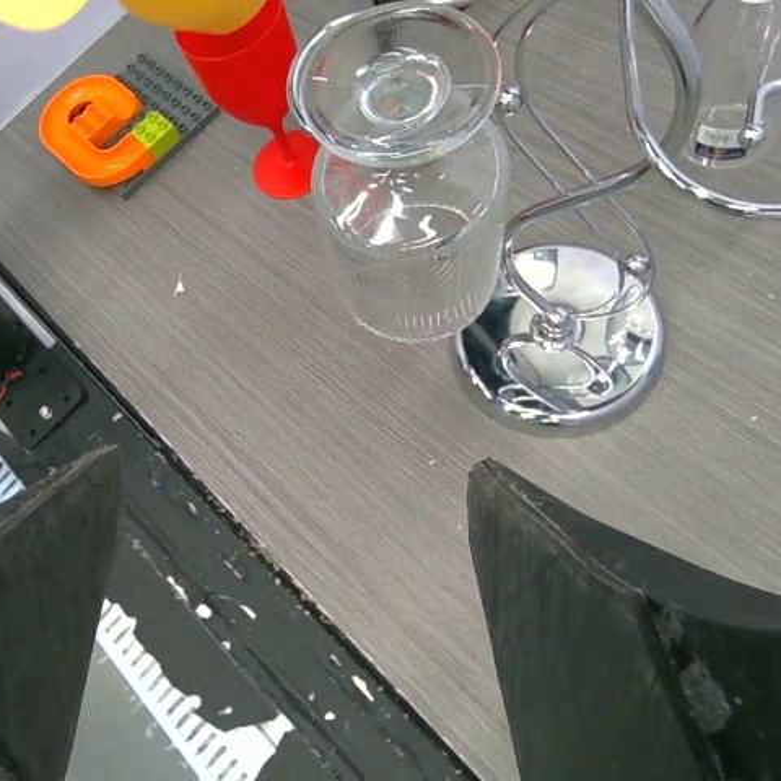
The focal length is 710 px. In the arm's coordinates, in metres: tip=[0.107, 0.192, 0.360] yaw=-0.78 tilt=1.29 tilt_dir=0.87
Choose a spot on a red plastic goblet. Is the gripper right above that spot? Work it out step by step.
Red plastic goblet: pixel (239, 61)
Where the gripper would land: (444, 618)
Error right in the picture ≈ -0.096 m
Error up in the picture ≈ 0.351 m
Picture right, in the arm's axes = (cos(yaw), sin(yaw)) = (cos(-0.78), sin(-0.78)) = (0.711, -0.703)
Picture up, in the arm's axes = (-sin(yaw), cos(yaw)) = (0.703, 0.711)
Move = error right · picture right + error up · picture up = -0.096 · (0.711, -0.703) + 0.351 · (0.703, 0.711) = (0.178, 0.317) m
Goal = tip + move = (0.107, 0.192) + (0.178, 0.317) = (0.285, 0.509) m
Distance to move = √(0.178² + 0.317²) = 0.364 m
Lined up (within 0.02 m)? 0.364 ≥ 0.02, so no
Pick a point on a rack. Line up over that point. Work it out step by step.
Rack: pixel (560, 349)
Where the gripper would land: (444, 618)
Error right in the picture ≈ 0.095 m
Error up in the picture ≈ 0.174 m
Picture right, in the arm's axes = (cos(yaw), sin(yaw)) = (cos(-0.78), sin(-0.78)) = (0.711, -0.703)
Picture up, in the arm's axes = (-sin(yaw), cos(yaw)) = (0.703, 0.711)
Move = error right · picture right + error up · picture up = 0.095 · (0.711, -0.703) + 0.174 · (0.703, 0.711) = (0.190, 0.057) m
Goal = tip + move = (0.107, 0.192) + (0.190, 0.057) = (0.297, 0.249) m
Distance to move = √(0.190² + 0.057²) = 0.198 m
Lined up already (within 0.02 m)? 0.198 ≥ 0.02, so no
